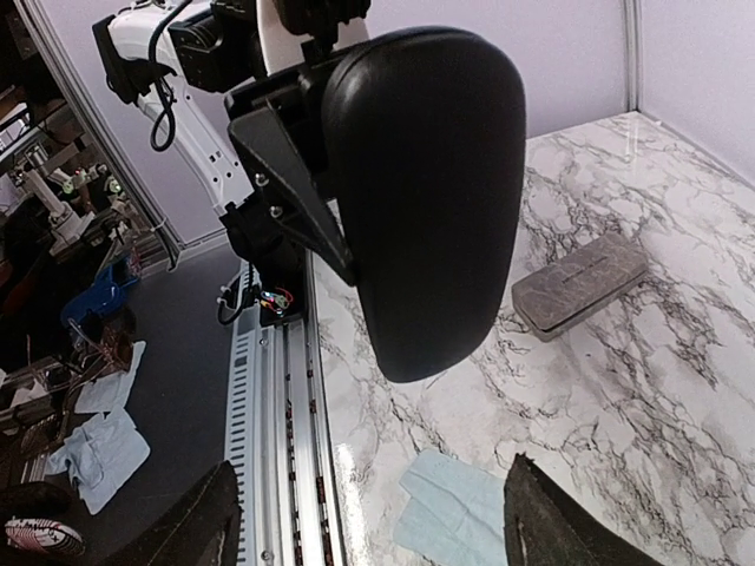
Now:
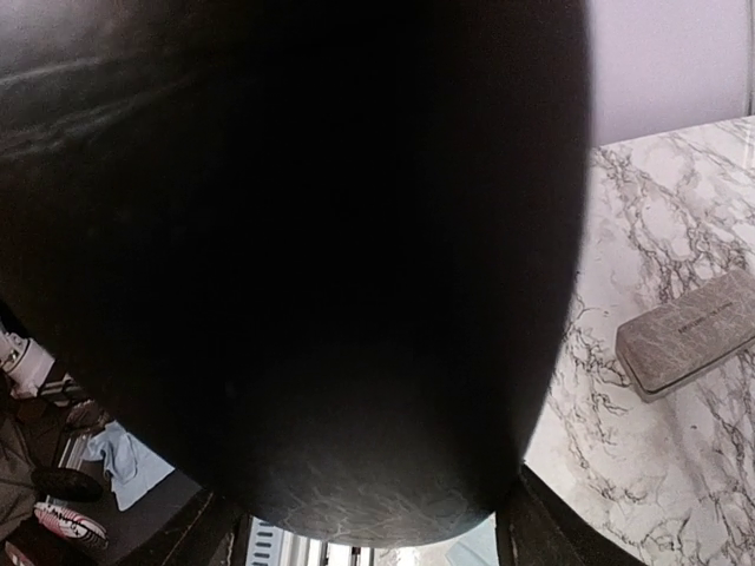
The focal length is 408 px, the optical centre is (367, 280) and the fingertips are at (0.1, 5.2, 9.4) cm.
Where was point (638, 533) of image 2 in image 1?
[557, 440]
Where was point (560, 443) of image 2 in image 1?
[478, 382]
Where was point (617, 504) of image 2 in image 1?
[534, 420]
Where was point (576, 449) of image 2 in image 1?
[491, 384]
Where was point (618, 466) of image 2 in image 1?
[529, 392]
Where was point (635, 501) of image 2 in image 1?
[549, 417]
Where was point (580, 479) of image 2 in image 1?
[500, 406]
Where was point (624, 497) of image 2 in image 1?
[539, 414]
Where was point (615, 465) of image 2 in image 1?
[526, 391]
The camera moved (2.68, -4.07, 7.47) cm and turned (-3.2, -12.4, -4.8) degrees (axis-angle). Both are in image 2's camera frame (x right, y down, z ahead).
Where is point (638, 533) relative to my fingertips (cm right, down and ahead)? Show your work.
Same point in image 1: (557, 440)
Lens distortion: too large to triangulate
Estimated depth ~ 21.1 cm
Right of the camera ~ 19.8 cm
Down from the camera ~ 18.5 cm
From the fingertips = (right, down, depth) - fingertips = (19.8, 18.5, 21.1) - (0.1, 5.2, 9.4) = (19.7, 13.3, 11.7) cm
Would the fingertips close on that exact spot? no
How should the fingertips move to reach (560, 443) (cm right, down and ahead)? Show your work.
Same point in image 1: (478, 382)
Lens distortion: too large to triangulate
Estimated depth ~ 29.0 cm
Right of the camera ~ 15.8 cm
Down from the camera ~ 13.4 cm
From the fingertips = (right, down, depth) - fingertips = (15.8, 13.4, 29.0) - (0.1, 5.2, 9.4) = (15.7, 8.2, 19.6) cm
Would the fingertips close on that exact spot? no
